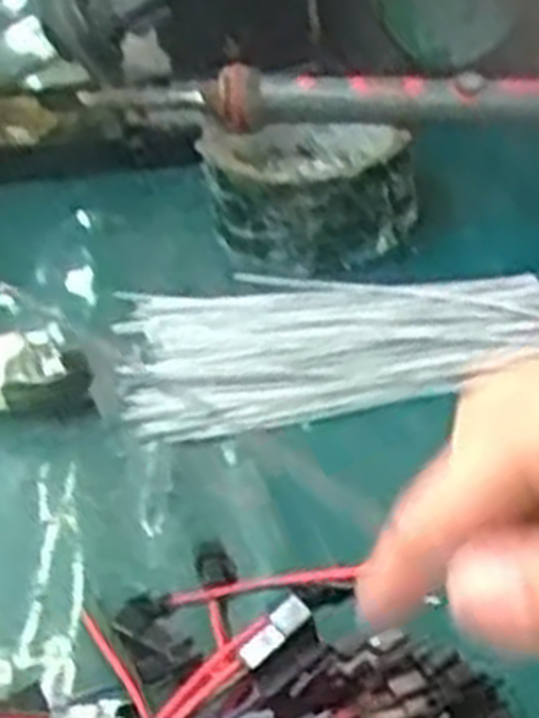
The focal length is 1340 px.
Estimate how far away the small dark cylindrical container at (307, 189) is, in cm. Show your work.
Edge pixels: (210, 198), (417, 198)
True size ≈ 8.4 cm
Size in the image = 417 - 210 = 207 px
Depth = focal length × true size / size in the image = 1340 × 8.4 / 207 = 54.4 cm
